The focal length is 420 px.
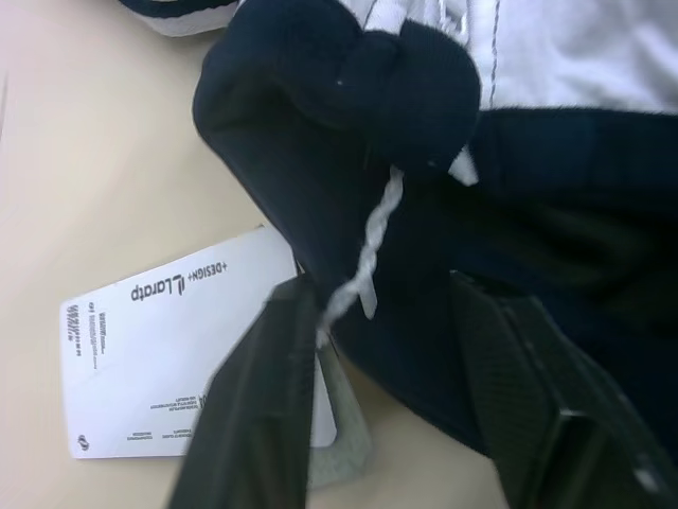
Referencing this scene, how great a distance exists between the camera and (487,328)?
7.7cm

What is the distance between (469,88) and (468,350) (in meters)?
0.05

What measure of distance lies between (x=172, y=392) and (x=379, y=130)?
11.1 centimetres

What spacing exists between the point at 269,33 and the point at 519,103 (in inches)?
2.25

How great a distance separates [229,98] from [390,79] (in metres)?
0.04

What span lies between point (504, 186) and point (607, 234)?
1.06 inches

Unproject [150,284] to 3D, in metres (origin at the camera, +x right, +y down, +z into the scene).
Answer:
(-0.067, 0.010, 0.148)

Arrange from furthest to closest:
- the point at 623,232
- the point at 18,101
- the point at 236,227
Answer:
the point at 18,101 → the point at 236,227 → the point at 623,232

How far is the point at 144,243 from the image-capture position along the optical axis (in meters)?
0.15

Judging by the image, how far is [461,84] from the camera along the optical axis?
0.08 metres

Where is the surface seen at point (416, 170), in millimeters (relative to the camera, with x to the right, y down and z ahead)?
(16, -18, 86)

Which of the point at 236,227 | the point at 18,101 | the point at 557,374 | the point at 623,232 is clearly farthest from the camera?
the point at 18,101

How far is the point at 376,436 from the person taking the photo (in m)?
0.11

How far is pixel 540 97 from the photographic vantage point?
94 millimetres

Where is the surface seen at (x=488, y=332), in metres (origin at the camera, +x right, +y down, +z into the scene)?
(0.027, 0.014, 0.076)

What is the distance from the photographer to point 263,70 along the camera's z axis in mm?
85

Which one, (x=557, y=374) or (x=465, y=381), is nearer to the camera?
(x=557, y=374)

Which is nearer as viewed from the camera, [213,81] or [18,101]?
[213,81]

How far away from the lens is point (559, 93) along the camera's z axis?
0.307ft

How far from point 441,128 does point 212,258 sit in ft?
0.29

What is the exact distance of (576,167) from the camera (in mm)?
83

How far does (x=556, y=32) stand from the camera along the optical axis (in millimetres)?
90

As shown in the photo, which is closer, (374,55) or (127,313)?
(374,55)
